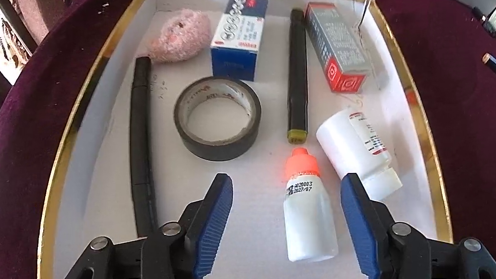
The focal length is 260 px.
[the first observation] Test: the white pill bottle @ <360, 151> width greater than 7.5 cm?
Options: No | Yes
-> No
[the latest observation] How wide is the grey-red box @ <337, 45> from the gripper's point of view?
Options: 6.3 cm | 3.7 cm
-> 3.7 cm
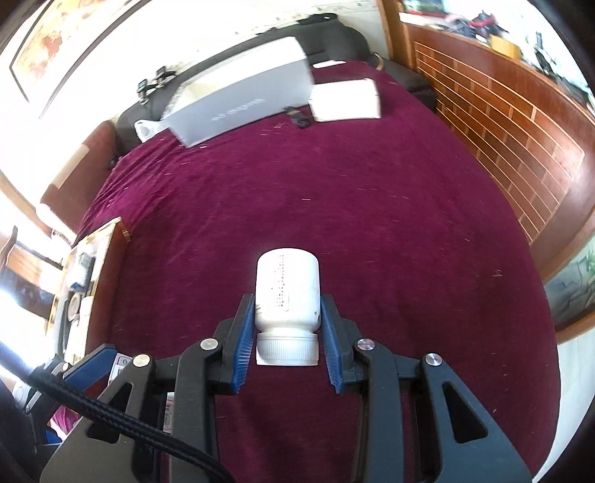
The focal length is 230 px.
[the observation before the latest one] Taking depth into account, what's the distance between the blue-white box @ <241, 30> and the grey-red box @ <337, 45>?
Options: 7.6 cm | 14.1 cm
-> 7.6 cm
